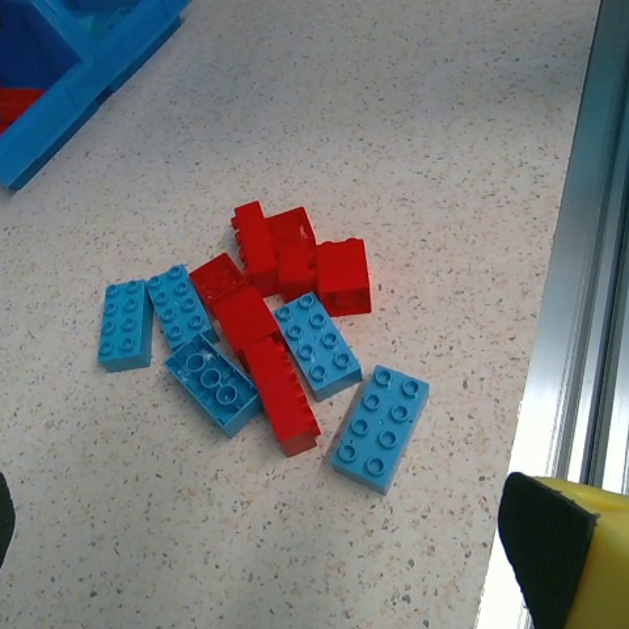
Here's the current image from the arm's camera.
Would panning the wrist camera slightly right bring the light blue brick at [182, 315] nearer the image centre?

no

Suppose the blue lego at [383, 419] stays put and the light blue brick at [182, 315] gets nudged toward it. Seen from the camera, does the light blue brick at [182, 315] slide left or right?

right

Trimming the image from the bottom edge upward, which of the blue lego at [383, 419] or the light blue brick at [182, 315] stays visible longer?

the light blue brick

